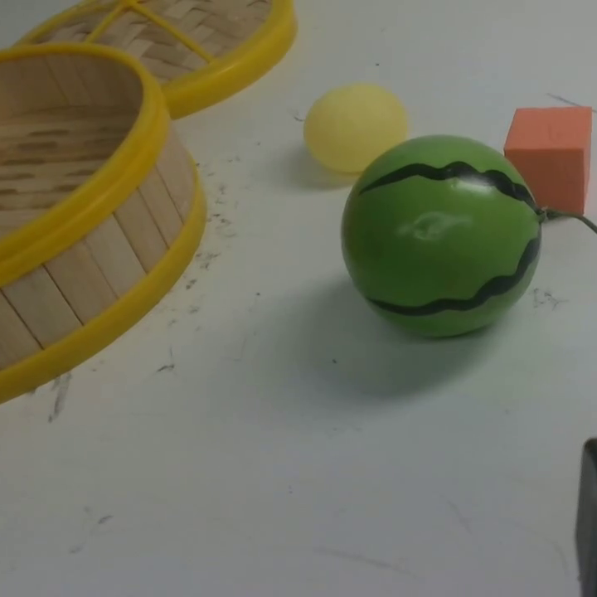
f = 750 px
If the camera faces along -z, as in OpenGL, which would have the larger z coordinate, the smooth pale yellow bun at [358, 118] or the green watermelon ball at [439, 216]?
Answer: The green watermelon ball.
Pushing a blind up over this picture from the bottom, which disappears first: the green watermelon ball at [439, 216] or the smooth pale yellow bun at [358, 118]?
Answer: The green watermelon ball.
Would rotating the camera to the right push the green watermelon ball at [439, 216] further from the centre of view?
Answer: No.
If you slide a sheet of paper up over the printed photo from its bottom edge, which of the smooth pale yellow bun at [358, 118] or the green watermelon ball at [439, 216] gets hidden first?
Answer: The green watermelon ball.
